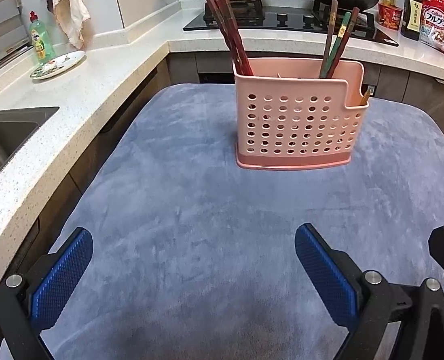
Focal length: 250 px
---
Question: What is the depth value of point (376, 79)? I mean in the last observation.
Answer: 0.638 m

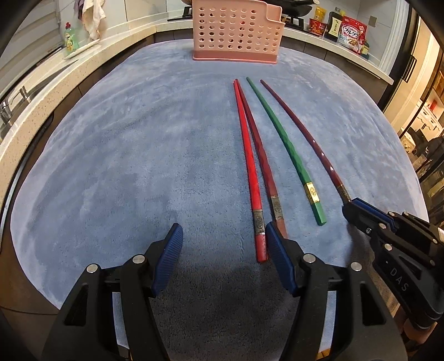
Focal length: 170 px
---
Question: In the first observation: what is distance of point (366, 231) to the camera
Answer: 0.284 m

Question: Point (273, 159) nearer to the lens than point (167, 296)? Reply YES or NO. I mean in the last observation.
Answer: NO

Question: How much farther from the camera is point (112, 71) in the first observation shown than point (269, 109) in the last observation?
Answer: 0.326 m

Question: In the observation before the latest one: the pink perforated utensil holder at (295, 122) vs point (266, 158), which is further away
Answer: point (266, 158)

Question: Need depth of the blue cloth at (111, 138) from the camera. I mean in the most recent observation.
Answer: 0.162 m

